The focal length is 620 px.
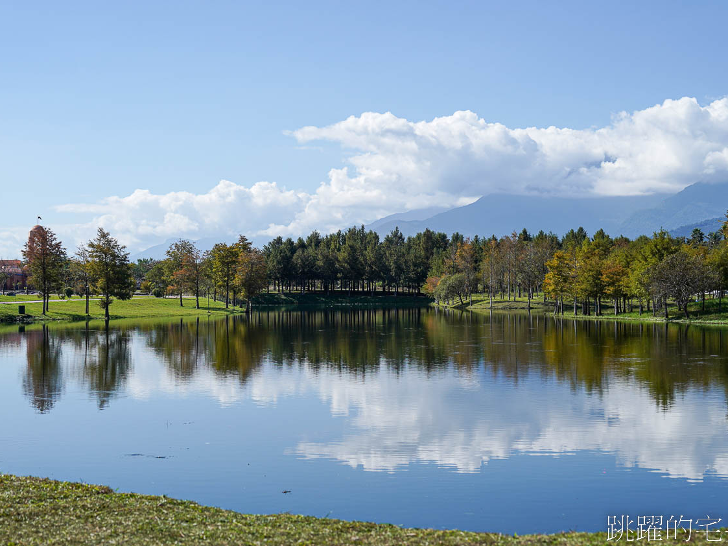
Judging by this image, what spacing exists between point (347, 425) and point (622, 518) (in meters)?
12.1

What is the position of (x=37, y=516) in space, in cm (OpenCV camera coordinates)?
(-718, 536, 1365)

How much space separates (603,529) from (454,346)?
40326mm

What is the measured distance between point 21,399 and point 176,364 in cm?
1345

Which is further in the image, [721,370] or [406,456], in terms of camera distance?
[721,370]

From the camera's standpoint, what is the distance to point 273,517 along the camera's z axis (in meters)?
14.1

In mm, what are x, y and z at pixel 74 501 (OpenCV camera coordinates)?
(-6875, 5426, 14704)

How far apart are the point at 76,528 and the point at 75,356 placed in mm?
38830

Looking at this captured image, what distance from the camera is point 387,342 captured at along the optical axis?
59898mm

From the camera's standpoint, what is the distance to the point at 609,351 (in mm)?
50165

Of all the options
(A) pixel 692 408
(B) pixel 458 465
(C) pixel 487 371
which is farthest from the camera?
(C) pixel 487 371

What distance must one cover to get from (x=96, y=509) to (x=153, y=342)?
48171 millimetres

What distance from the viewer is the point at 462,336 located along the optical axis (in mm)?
66096

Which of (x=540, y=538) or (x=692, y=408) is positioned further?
(x=692, y=408)

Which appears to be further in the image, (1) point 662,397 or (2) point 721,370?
(2) point 721,370

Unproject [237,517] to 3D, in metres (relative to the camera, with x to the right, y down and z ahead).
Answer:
(-2.86, 5.52, 14.00)

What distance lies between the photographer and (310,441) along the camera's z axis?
22550 mm

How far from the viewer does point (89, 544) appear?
39.2ft

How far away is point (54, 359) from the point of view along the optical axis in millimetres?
45714

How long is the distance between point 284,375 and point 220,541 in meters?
26.4

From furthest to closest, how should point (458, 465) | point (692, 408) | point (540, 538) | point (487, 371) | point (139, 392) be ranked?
point (487, 371) → point (139, 392) → point (692, 408) → point (458, 465) → point (540, 538)

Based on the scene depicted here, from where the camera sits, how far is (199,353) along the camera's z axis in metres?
51.1

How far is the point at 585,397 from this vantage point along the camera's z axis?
1182 inches
